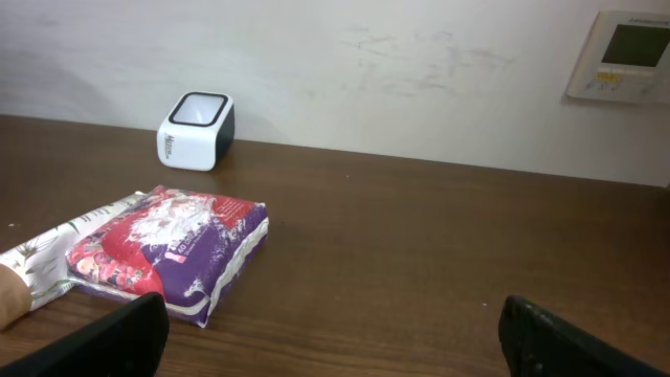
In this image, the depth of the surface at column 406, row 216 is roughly 46 centimeters.
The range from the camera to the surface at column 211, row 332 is 28 centimeters.
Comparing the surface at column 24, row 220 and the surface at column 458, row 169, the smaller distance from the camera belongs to the surface at column 24, row 220.
